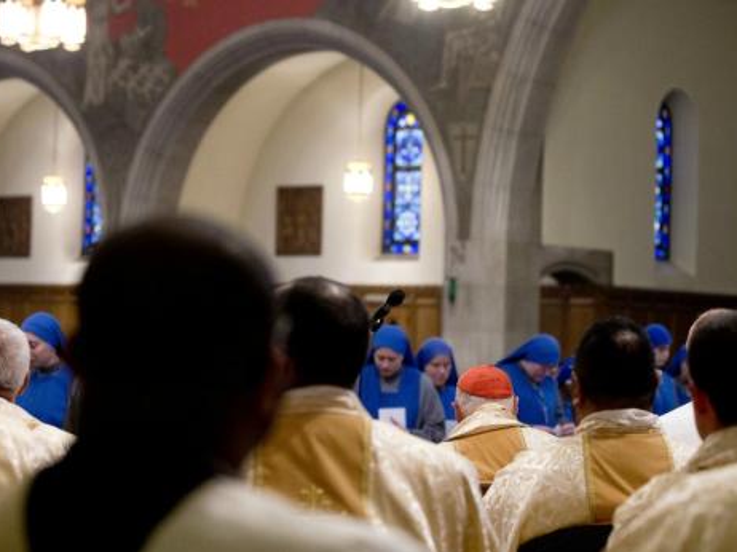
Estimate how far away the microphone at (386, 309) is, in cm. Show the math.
Edge pixels: (403, 290), (370, 327)
Physical size across the view ≈ 15.2 cm
Apparent size = √((403 - 370)² + (327 - 290)²) = 50 px
Focal length ≈ 1470 px
Distance = focal length · physical size / apparent size = 1470 · 15.2 / 50 = 446.9 cm
